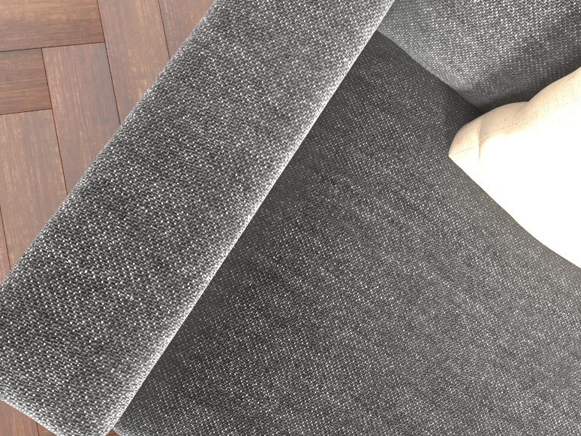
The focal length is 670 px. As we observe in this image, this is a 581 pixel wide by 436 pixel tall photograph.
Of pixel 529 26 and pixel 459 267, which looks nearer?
pixel 529 26

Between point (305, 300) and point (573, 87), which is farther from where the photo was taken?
point (305, 300)

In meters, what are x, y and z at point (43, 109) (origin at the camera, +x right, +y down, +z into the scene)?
(-0.52, -0.23, 1.40)

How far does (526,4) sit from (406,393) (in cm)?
66

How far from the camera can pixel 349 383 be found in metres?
1.11

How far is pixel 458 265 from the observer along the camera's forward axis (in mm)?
1201

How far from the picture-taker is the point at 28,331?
74 centimetres

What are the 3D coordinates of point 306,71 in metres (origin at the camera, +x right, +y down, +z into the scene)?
(0.02, -0.19, 0.87)

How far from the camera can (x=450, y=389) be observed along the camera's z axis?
45.8 inches

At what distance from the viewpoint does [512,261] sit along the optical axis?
1.24 metres

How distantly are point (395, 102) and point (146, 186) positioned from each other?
589 mm

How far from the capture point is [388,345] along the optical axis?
3.74ft

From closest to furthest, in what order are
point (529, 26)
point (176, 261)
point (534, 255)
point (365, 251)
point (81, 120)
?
1. point (176, 261)
2. point (529, 26)
3. point (365, 251)
4. point (534, 255)
5. point (81, 120)

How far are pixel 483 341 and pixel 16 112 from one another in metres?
1.03

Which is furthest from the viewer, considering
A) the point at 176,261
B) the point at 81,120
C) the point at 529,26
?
the point at 81,120

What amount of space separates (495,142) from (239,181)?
1.65 feet

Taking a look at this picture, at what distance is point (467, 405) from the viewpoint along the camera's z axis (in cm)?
117

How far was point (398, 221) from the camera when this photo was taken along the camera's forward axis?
118 cm

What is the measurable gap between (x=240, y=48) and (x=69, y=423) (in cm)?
50

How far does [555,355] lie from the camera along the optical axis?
4.06 ft

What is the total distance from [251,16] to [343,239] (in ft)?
1.43

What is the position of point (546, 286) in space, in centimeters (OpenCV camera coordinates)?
(48, 13, 125)

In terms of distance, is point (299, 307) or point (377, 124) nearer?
point (299, 307)
